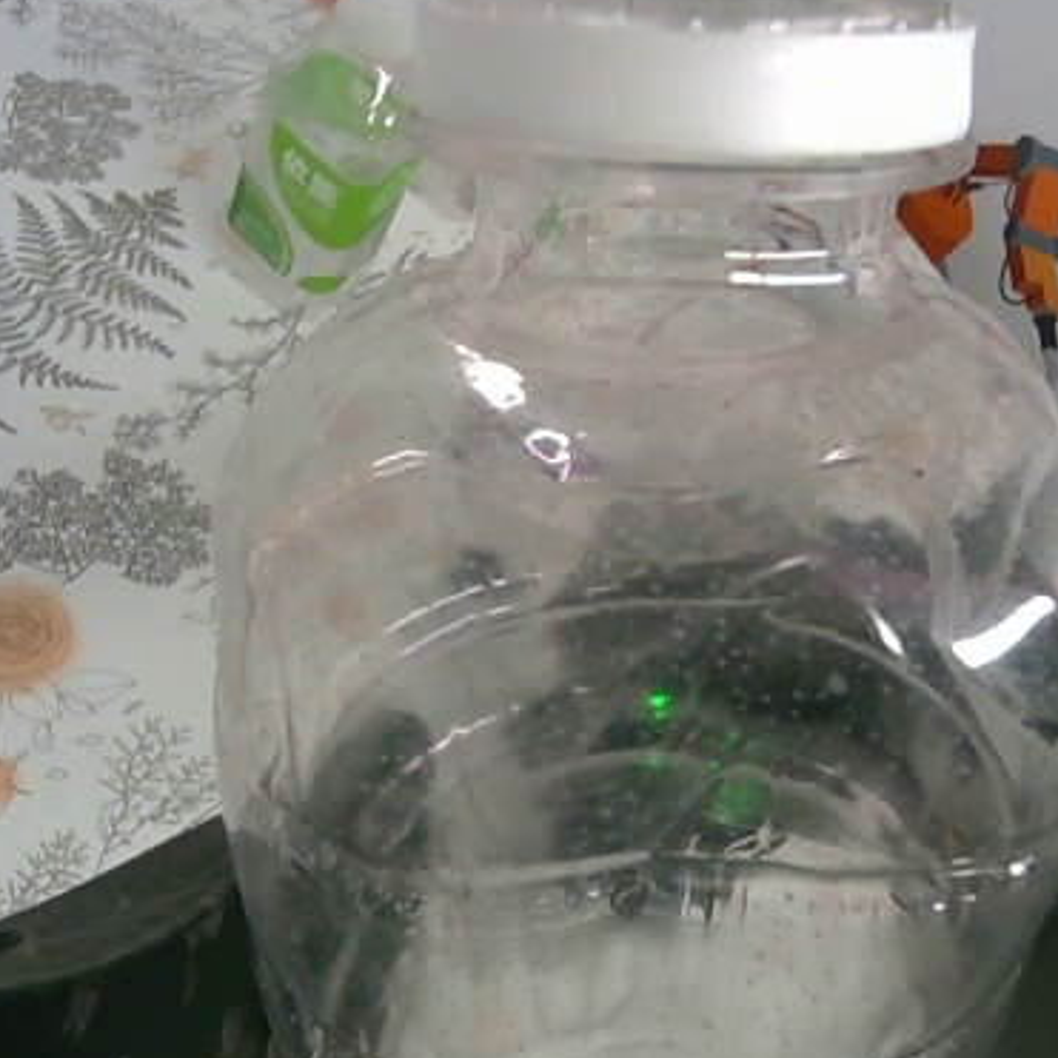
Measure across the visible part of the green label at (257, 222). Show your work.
True size ≈ 3.6 cm
Opposite edges: (235, 195), (290, 264)
Apparent size = √((290 - 235)² + (264 - 195)²) = 88 px
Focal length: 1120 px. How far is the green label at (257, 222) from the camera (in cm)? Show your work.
Depth = focal length × true size / apparent size = 1120 × 3.6 / 88 = 45.8 cm
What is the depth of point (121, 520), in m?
0.432
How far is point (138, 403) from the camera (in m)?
0.454
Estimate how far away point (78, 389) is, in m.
0.444
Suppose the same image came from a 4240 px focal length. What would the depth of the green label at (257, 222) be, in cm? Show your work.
Depth = focal length × true size / apparent size = 4240 × 3.6 / 88 = 173.5 cm
